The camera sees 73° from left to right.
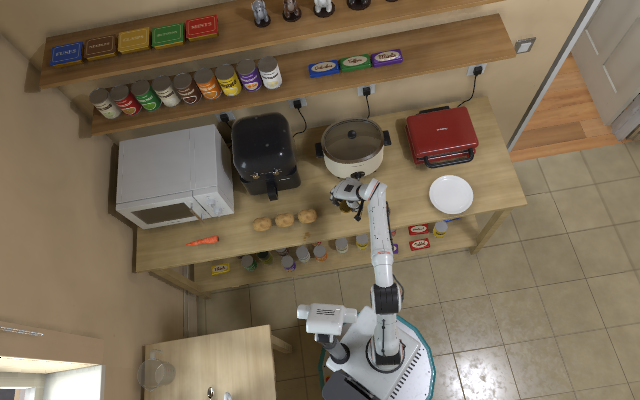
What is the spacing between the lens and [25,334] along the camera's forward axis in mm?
1352

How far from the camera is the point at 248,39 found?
143.6 centimetres

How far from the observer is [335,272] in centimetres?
284.3

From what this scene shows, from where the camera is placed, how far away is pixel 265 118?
1945 mm

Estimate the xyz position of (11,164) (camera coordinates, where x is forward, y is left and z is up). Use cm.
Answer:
(144.5, 103.2, 11.9)

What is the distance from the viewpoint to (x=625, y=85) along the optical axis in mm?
2771

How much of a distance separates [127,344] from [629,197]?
10.193 ft

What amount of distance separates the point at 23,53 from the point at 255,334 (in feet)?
4.817

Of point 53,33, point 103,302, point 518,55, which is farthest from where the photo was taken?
point 518,55

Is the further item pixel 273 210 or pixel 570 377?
pixel 570 377

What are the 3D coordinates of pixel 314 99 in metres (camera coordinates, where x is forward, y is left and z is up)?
(2.088, 0.027, 0.486)

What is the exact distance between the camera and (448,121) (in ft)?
6.749

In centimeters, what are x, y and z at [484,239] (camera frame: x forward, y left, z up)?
(250.7, -95.5, -22.9)

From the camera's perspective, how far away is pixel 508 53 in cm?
166.6

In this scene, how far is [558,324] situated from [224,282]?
80.04 inches

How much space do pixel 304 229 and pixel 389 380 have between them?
75.7 centimetres

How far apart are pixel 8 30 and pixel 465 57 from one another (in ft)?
5.430

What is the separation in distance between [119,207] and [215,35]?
90.5cm

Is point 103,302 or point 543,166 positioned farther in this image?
point 543,166

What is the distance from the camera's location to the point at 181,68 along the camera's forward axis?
1.775 meters

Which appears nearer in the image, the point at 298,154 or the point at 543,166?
the point at 298,154

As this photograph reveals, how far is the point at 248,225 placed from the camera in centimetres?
208.4

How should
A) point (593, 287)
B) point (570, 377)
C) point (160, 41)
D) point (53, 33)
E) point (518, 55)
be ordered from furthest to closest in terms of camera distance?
point (593, 287) → point (570, 377) → point (518, 55) → point (53, 33) → point (160, 41)
